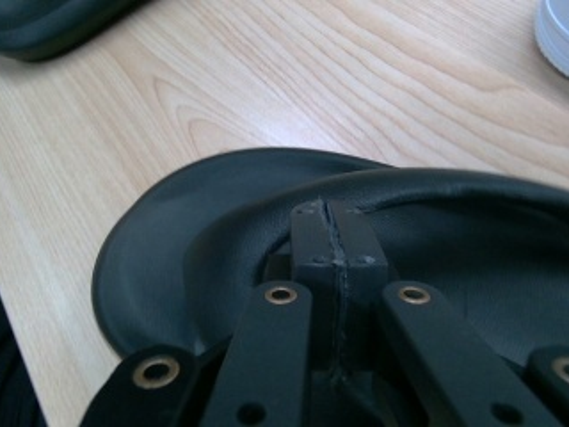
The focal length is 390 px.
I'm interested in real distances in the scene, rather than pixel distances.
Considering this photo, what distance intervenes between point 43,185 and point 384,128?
18.7 centimetres

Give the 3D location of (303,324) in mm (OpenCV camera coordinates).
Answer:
(3, 18, 64)

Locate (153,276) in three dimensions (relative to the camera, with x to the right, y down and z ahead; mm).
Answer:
(-57, 28, 171)

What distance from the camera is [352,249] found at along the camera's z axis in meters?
0.08

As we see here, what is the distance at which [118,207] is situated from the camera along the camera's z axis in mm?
199

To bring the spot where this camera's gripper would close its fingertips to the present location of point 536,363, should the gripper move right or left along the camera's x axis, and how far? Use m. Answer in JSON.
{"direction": "right", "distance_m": 0.026}

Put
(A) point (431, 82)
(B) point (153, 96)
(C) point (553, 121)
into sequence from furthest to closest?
(B) point (153, 96)
(A) point (431, 82)
(C) point (553, 121)

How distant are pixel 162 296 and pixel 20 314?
0.07 m

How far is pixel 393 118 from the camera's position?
0.626 feet

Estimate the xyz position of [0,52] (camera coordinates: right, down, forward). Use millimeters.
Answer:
(-184, -104, 252)

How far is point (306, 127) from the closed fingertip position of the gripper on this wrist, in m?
0.10

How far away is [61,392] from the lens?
16.2 cm

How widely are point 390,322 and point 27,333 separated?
0.18m

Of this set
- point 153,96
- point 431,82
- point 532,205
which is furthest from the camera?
point 153,96

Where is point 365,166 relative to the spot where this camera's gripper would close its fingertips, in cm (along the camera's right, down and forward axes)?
(2.6, -2.8, 6.5)

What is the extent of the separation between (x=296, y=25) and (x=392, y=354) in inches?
8.52

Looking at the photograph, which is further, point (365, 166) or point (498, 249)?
point (365, 166)

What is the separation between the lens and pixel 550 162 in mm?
164

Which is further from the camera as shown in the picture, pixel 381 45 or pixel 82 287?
pixel 381 45

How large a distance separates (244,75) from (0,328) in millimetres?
183

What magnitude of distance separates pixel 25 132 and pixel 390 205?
0.22 m

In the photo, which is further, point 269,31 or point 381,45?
point 269,31

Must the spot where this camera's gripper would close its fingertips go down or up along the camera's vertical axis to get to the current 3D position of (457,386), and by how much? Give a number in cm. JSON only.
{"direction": "down", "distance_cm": 1.7}

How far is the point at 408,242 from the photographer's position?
14.8 centimetres

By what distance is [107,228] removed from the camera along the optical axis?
0.637ft

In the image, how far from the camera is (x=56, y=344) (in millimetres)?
172

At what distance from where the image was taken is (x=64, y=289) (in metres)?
0.18
